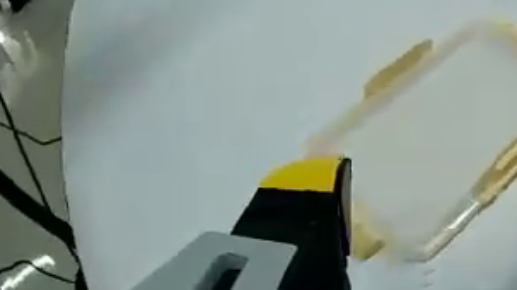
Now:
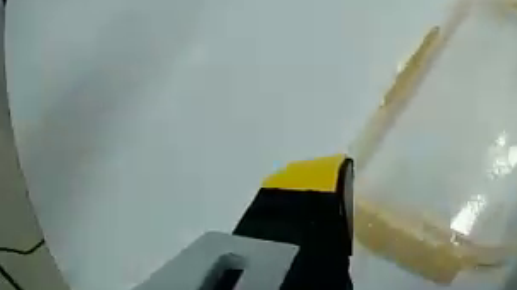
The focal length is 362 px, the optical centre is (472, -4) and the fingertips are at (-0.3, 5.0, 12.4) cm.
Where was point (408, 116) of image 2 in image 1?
[385, 113]
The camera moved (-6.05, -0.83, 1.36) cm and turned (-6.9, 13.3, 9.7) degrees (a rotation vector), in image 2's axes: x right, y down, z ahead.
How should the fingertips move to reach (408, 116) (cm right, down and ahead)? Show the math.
In image 1: (385, 113)
Lens distortion: small
Corrected for the turn = (385, 113) rotated by (6.9, -13.3, -9.7) degrees = (313, 94)
Shift in x = 313 − 408 = -95 px
Pixels from centre = 313 − 472 = -159 px
Depth = (focal length × move right − pixels from centre × move ahead) ÷ shift = (362 × (-6.05) − (-159) × 1.36) ÷ (-95) = (-2190.1 − (-216.24)) ÷ (-95) = -1973.86 ÷ (-95) = 20.8 cm
Right of the camera ≈ -3.8 cm
Down from the camera ≈ 7.3 cm
From the fingertips = (right, down, depth) − fingertips = (-3.8, 7.3, 20.8) − (-0.3, 5.0, 12.4) = (-3.5, 2.3, 8.4) cm
Between the fingers? no
